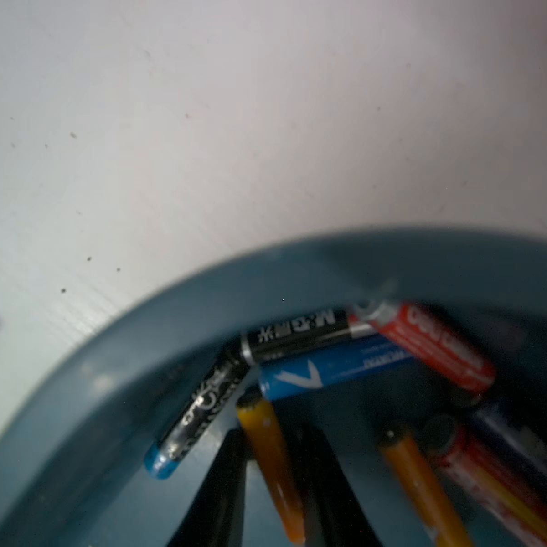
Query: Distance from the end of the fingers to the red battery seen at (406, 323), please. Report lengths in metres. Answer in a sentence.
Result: The red battery seen at (406, 323) is located 0.06 metres from the end effector's fingertips.
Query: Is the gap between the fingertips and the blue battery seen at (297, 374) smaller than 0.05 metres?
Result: Yes.
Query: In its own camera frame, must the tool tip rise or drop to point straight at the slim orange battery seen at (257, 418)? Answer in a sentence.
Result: To aim directly at the slim orange battery seen at (257, 418), the end effector must shift, in its own camera frame, up.
